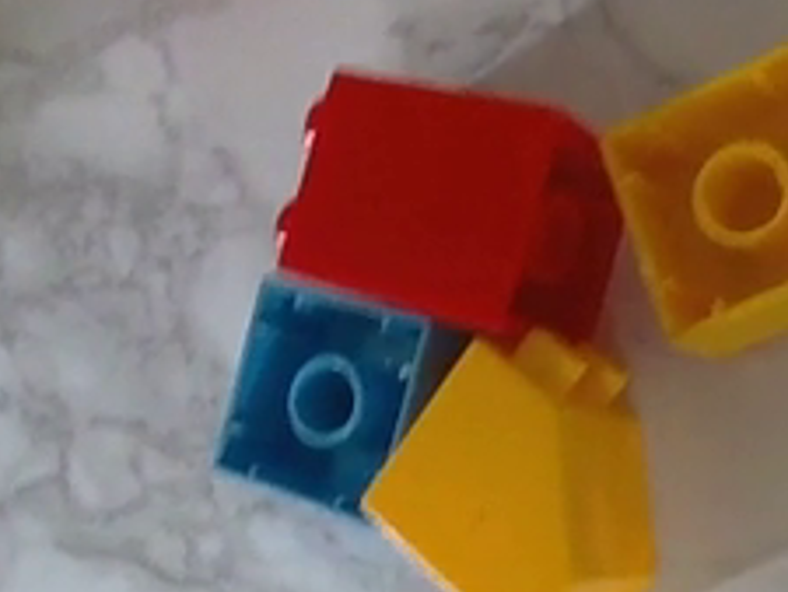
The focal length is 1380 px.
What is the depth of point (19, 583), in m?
0.26
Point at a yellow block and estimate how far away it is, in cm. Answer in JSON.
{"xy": [516, 492], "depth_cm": 18.0}
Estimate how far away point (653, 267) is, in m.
0.18
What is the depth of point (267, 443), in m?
0.21
